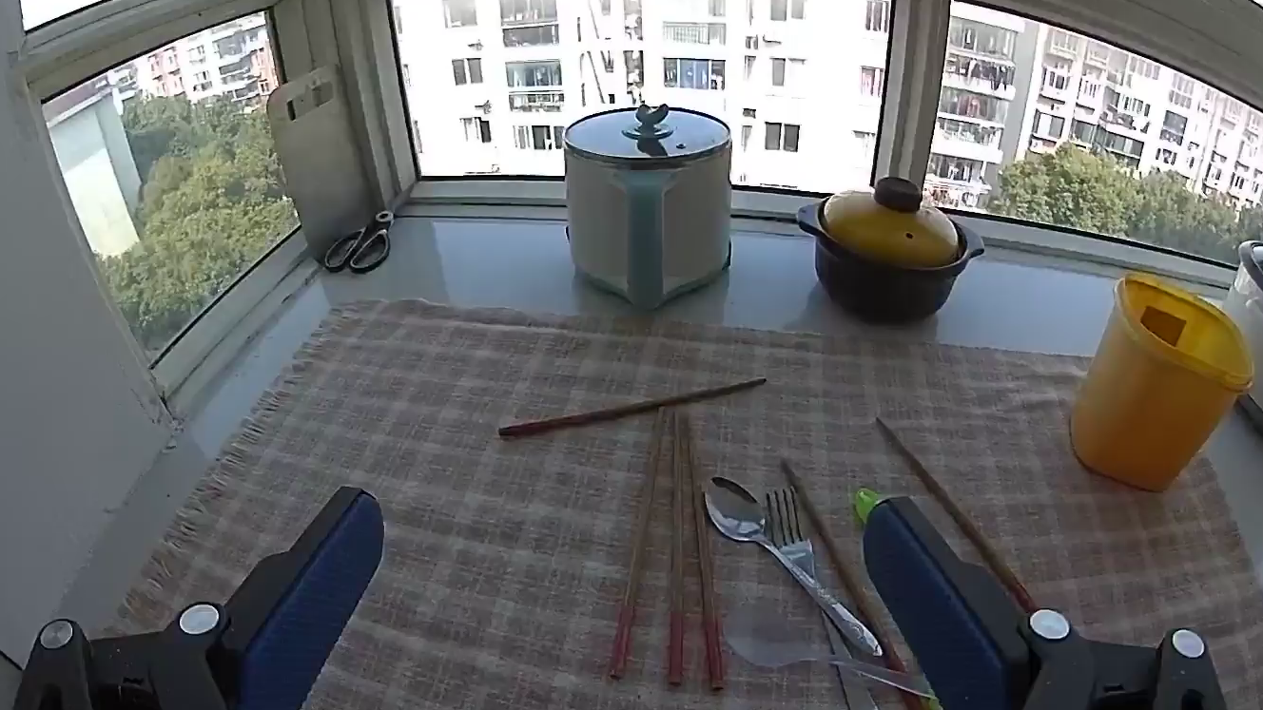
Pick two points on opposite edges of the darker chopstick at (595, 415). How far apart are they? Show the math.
True span ≈ 22.8 cm
Opposite edges: (499, 434), (763, 383)
Span in pixels = √((763 − 499)² + (434 − 383)²) = 269 px
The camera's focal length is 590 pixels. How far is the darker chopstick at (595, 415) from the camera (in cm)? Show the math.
Distance = focal length × true span / span in pixels = 590 × 22.8 / 269 = 50.0 cm
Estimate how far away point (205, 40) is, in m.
0.486
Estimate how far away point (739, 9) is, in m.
0.636
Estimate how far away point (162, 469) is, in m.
0.415
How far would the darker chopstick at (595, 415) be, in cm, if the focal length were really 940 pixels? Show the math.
Distance = focal length × true span / span in pixels = 940 × 22.8 / 269 = 79.7 cm
